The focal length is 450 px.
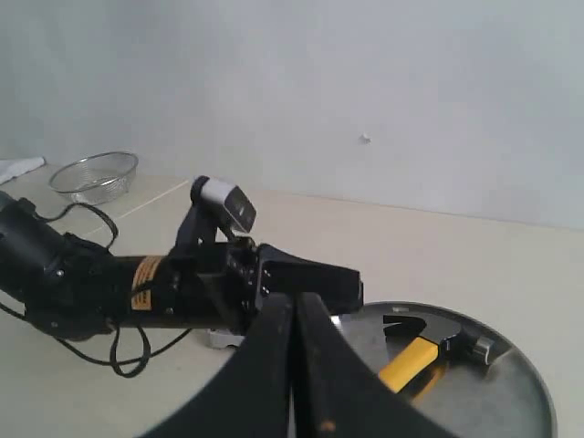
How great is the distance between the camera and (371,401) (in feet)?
0.231

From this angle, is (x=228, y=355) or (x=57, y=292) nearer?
(x=57, y=292)

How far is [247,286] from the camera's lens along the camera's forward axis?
31.8 centimetres

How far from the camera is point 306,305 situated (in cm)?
10.7

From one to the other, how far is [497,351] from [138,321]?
345 mm

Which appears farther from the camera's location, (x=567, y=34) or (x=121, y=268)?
(x=567, y=34)

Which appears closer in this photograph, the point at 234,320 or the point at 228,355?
the point at 234,320

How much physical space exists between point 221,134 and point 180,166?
162 millimetres

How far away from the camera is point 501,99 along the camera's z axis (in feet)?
1.998

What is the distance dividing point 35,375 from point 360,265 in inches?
17.34

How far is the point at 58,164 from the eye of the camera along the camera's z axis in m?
1.207

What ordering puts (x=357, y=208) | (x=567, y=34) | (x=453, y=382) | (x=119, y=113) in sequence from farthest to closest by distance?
(x=119, y=113)
(x=357, y=208)
(x=567, y=34)
(x=453, y=382)

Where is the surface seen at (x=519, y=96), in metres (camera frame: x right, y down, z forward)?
(0.300, -0.136, 0.596)

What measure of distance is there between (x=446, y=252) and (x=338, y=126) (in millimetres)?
265

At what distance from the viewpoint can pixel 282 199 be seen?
0.894m

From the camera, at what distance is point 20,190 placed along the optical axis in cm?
112.9

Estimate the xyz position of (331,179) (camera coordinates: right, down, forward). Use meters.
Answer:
(0.074, -0.038, 0.818)

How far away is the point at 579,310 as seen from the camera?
0.504m

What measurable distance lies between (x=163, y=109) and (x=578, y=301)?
0.766 metres

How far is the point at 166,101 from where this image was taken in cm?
89.6

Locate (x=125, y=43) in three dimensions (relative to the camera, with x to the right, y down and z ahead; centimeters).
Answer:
(-31.4, -29.8, 86.2)

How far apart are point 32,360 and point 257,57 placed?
54.7cm

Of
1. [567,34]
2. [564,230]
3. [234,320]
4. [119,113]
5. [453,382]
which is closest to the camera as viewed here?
[234,320]
